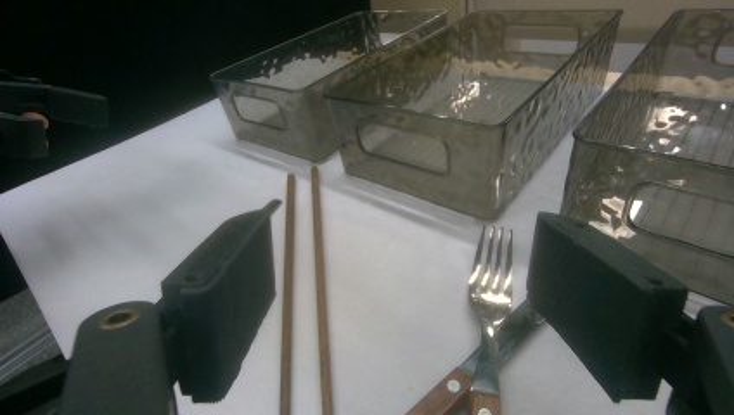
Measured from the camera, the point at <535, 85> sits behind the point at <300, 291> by 18.0 cm.
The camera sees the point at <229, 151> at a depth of 42.7 cm.
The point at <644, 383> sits 6.9 cm from the camera.
